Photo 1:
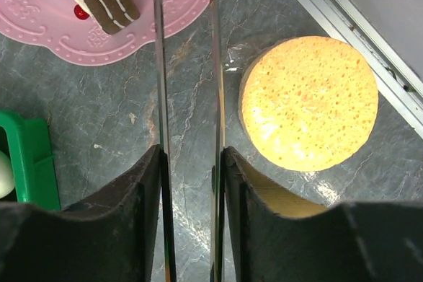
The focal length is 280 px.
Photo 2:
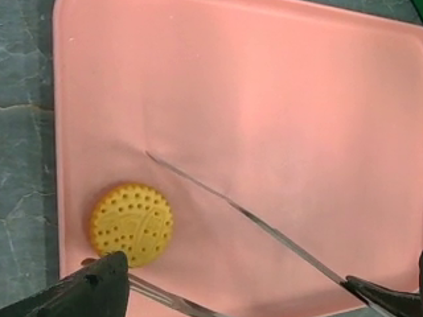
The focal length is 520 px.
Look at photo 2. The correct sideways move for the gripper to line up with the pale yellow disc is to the left.
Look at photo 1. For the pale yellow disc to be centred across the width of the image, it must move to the left.
